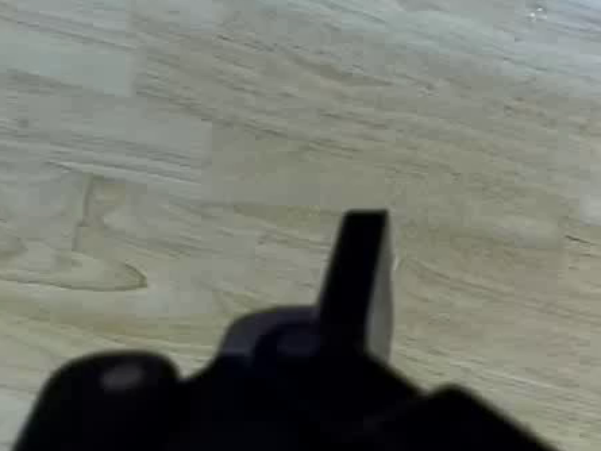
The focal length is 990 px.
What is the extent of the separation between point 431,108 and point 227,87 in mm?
125

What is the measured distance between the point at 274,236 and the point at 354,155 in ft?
0.237

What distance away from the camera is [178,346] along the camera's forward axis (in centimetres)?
66.4

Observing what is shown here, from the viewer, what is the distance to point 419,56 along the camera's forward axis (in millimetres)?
592

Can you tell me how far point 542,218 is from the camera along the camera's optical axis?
1.980ft

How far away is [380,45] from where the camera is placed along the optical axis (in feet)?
1.952

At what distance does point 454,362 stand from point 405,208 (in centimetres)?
10.5

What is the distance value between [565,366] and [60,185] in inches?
13.24

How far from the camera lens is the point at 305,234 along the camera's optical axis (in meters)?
0.631

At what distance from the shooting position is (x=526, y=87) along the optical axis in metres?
0.586

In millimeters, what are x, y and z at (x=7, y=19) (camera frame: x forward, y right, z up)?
(630, -174, 126)

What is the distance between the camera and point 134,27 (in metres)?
0.618

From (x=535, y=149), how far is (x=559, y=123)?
0.072 ft

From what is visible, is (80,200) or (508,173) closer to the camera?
(508,173)

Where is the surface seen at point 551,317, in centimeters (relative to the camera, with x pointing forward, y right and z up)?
(61.8, 15.9, -5.9)

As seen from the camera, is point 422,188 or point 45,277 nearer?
point 422,188

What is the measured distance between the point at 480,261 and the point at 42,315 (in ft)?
0.915

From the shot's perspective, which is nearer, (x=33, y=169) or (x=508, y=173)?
(x=508, y=173)

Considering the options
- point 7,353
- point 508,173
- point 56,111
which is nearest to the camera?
point 508,173

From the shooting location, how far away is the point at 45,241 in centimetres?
66.1

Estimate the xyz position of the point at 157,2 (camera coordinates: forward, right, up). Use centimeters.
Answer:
(61.2, -8.5, 13.5)

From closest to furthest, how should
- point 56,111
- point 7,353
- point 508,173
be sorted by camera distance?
point 508,173, point 56,111, point 7,353

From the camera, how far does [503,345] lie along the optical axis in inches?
24.72
